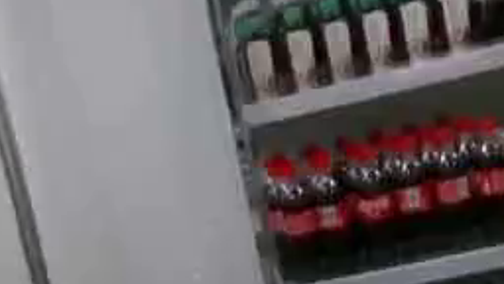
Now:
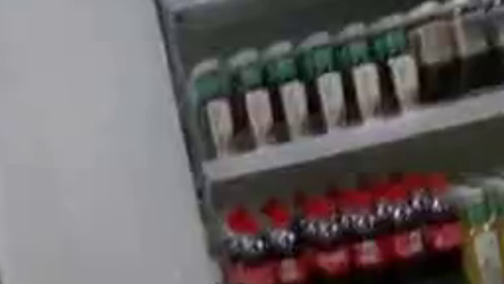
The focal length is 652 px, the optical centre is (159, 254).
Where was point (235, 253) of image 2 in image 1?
[274, 200]
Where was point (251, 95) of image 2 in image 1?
[292, 36]
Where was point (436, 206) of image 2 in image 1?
[484, 150]
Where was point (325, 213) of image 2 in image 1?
[368, 158]
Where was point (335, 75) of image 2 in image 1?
[381, 14]
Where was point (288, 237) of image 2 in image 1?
[329, 183]
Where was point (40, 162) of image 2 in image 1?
[75, 110]
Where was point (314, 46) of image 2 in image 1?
out of view
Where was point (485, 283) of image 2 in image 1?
out of view
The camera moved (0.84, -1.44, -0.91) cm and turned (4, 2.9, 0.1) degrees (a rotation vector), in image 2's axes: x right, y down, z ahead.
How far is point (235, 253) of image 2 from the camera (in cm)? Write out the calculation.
Same point in image 1: (274, 200)
Lens distortion: small
Corrected for the turn = (274, 200) rotated by (-4, -2.9, -0.1) degrees = (240, 246)
Shift in y = 246 − 253 = -7 px, too small to triangulate
Depth ≈ 129.1 cm
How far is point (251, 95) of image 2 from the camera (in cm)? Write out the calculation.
Same point in image 1: (292, 36)
Lens distortion: small
Corrected for the turn = (292, 36) rotated by (-4, -2.9, -0.1) degrees = (255, 87)
Shift in y = 87 − 95 = -8 px, too small to triangulate
Depth ≈ 124.7 cm
